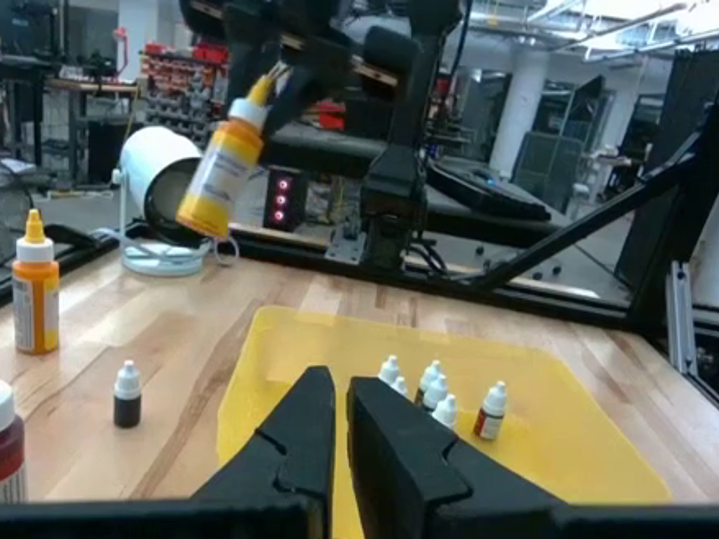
If the bigger yellow bottle at <36, 269> were moved to the opposite side of the gripper, would it then be to the left of the gripper from the camera's view?
Answer: no
With the picture turned half a revolution, where would the gripper lie relative to the white cap at <126, 382>, right or left?
Answer: left
